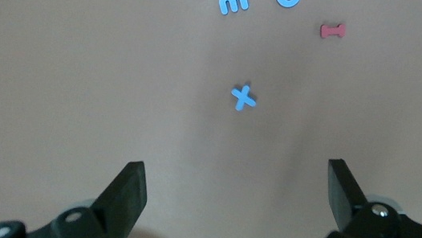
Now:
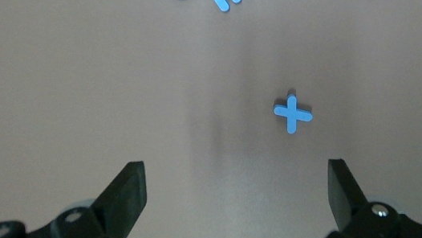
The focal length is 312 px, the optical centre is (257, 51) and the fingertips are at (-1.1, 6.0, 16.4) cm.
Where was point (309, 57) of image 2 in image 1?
[267, 65]
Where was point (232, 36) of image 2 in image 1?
[222, 32]
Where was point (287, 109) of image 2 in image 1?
[241, 93]
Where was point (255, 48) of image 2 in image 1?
[234, 46]
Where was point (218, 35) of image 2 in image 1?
[213, 28]
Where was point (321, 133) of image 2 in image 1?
[258, 118]
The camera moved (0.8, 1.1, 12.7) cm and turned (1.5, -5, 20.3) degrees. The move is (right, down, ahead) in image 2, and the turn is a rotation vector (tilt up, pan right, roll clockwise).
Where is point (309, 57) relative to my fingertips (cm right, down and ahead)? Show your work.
In image 1: (267, 65)
Lens distortion: small
Without the rotation = (267, 65) rotated by (-1.5, 5, -20.3) degrees = (300, 64)
Shift in x = 300 − 309 = -9 px, too small to triangulate
Estimated depth ≈ 29.8 cm
Right of the camera = (x − centre x) × depth / focal length = (309 − 257) × 29.8 / 312 = 5.0 cm
Down from the camera = (y − centre y) × depth / focal length = (57 − 51) × 29.8 / 312 = 0.6 cm
From the fingertips = (right, down, depth) − fingertips = (5.0, 0.6, 29.8) − (-1.1, 6.0, 16.4) = (6.1, -5.4, 13.4) cm
Between the fingers? no
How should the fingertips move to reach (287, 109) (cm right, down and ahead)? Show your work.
In image 1: (241, 93)
Lens distortion: small, but the shift is too small to rely on once the turn is undone
Estimated depth ≈ 29.9 cm
Right of the camera = (x − centre x) × depth / focal length = (287 − 257) × 29.9 / 312 = 2.9 cm
Down from the camera = (y − centre y) × depth / focal length = (109 − 51) × 29.9 / 312 = 5.6 cm
From the fingertips = (right, down, depth) − fingertips = (2.9, 5.6, 29.9) − (-1.1, 6.0, 16.4) = (4.0, -0.4, 13.5) cm
Between the fingers? no
